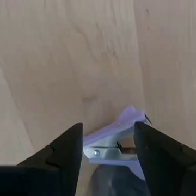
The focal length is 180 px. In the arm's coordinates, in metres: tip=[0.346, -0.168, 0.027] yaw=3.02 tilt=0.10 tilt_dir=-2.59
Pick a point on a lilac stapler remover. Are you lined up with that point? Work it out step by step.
Lilac stapler remover: pixel (115, 136)
Where the gripper would land: (102, 112)
Gap right in the image ≈ 0.006 m
Gap up in the image ≈ -0.010 m
Image right, in the arm's axes = (cos(yaw), sin(yaw)) = (cos(3.02), sin(3.02)) = (-0.993, 0.121)
Image up, in the arm's axes = (-sin(yaw), cos(yaw)) = (-0.121, -0.993)
Move = gap right × image right + gap up × image up = 0.006 × (-0.993, 0.121) + (-0.010) × (-0.121, -0.993) = (-0.005, 0.011) m
Target = tip + move = (0.346, -0.168) + (-0.005, 0.011) = (0.341, -0.157) m
Distance to move = √((-0.005)² + 0.011²) = 0.012 m
Lined up (within 0.02 m)? 0.012 < 0.02, so yes
